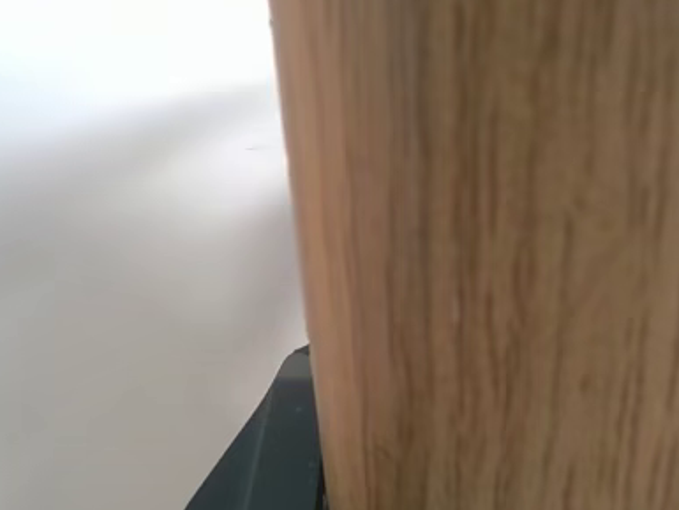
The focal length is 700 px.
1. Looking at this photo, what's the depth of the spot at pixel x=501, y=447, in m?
0.053 m
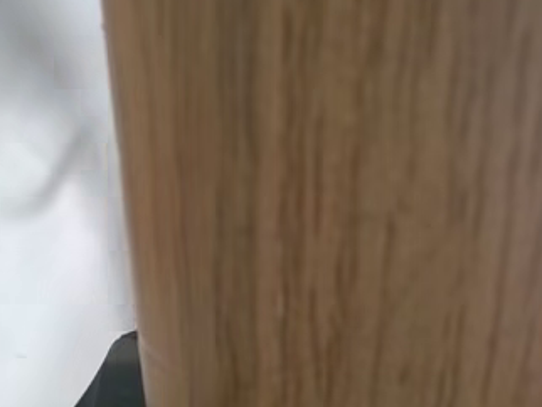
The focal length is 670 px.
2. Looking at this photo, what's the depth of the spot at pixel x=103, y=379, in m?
0.071 m
